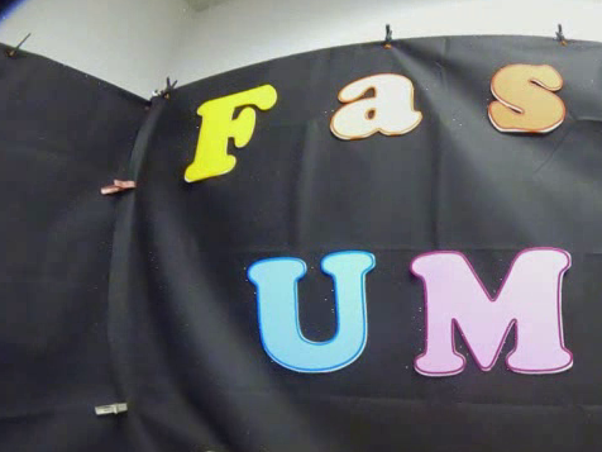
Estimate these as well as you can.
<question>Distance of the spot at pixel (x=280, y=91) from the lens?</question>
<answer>123.7 centimeters</answer>
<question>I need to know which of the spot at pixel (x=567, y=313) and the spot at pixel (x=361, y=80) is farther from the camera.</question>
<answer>the spot at pixel (x=361, y=80)</answer>
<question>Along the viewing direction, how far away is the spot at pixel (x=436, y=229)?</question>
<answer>91.4 centimeters</answer>
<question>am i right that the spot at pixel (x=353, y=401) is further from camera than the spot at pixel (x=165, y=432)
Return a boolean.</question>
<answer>false</answer>
